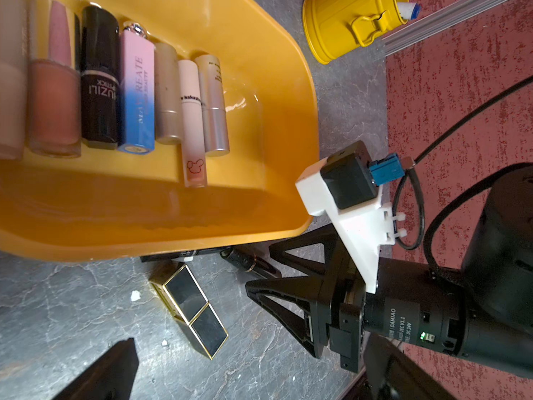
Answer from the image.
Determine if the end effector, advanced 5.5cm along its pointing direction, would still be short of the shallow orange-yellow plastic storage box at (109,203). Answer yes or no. Yes.
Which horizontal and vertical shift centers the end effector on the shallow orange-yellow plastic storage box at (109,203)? Left by 9.4cm, up by 2.1cm.
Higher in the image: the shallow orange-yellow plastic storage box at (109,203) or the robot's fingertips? The shallow orange-yellow plastic storage box at (109,203).
